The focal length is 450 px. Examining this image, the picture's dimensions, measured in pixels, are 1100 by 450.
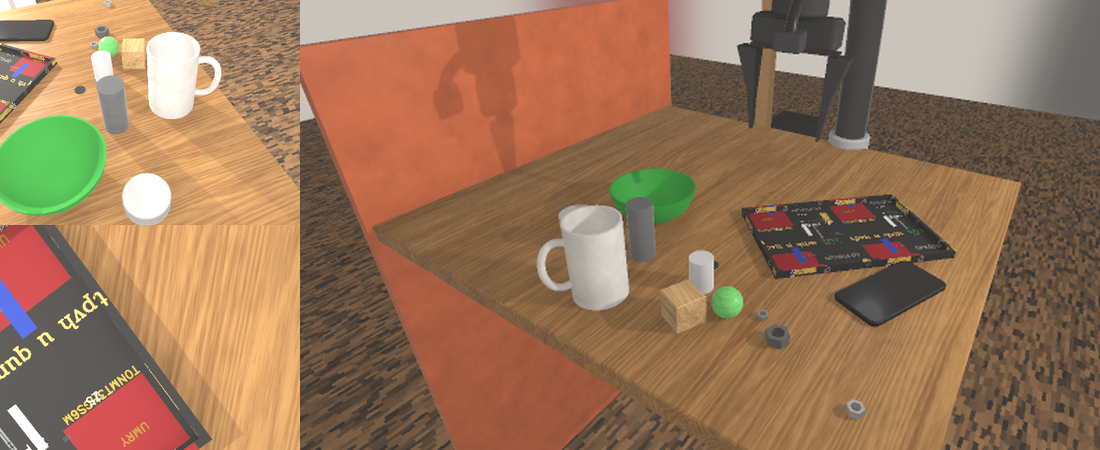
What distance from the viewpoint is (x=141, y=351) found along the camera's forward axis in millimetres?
279

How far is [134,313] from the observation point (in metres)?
0.290

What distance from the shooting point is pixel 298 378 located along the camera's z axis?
0.307 metres

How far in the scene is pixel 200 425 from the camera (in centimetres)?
28.5

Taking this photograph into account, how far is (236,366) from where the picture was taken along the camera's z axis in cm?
30.1
